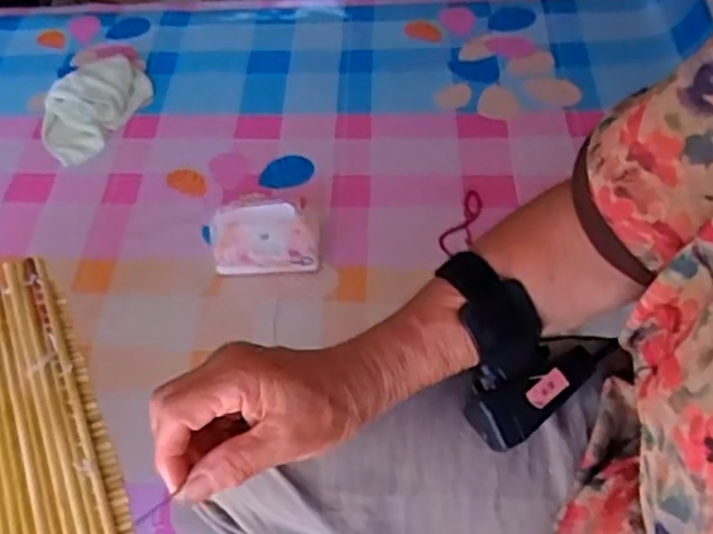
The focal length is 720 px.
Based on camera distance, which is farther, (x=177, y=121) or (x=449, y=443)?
(x=177, y=121)

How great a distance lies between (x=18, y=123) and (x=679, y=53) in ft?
3.436

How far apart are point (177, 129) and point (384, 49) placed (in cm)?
37.2

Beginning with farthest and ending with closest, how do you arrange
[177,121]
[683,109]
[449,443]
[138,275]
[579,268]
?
[177,121] → [138,275] → [449,443] → [579,268] → [683,109]

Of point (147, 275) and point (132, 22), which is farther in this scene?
point (132, 22)

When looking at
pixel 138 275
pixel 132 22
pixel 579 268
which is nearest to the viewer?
pixel 579 268

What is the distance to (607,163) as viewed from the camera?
348mm

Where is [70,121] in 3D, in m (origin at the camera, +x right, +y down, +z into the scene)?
(-0.467, -0.237, 1.119)

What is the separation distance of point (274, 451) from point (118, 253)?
2.627 ft

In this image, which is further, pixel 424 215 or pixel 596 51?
pixel 596 51

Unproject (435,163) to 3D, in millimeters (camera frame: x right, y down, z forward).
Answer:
(113, -153, 1075)

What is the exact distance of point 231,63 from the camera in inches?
47.82

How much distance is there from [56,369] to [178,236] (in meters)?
0.478

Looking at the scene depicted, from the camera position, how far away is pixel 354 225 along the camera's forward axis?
3.451 feet

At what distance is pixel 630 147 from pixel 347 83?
0.902 meters

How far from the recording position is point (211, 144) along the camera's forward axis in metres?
1.124

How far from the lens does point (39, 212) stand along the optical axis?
106.0 cm

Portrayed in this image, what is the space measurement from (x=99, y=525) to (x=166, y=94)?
0.837 metres

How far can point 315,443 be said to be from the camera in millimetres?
356

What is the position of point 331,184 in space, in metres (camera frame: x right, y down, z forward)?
(-0.038, -0.121, 1.056)

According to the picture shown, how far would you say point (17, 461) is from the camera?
0.563 meters

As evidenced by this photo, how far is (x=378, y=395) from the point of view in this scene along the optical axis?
377 millimetres

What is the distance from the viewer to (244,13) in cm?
127.0
